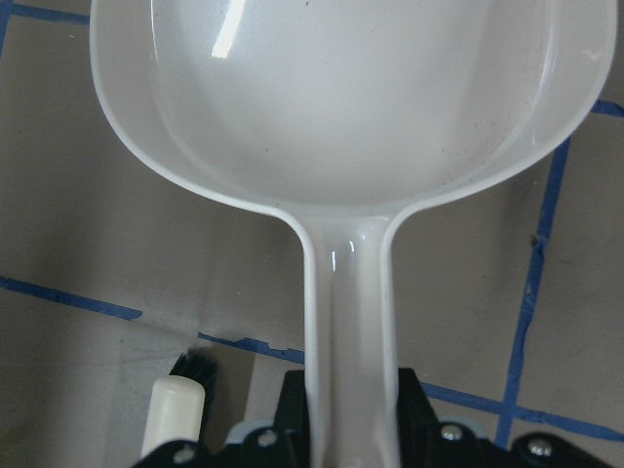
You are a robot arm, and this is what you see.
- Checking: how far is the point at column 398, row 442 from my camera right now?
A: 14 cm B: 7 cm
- A
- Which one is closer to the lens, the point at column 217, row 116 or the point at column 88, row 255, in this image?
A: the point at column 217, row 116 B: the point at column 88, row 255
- A
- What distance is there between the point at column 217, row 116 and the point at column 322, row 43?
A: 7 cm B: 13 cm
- A
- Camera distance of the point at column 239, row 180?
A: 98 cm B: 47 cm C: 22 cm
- C
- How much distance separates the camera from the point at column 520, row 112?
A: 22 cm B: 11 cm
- A
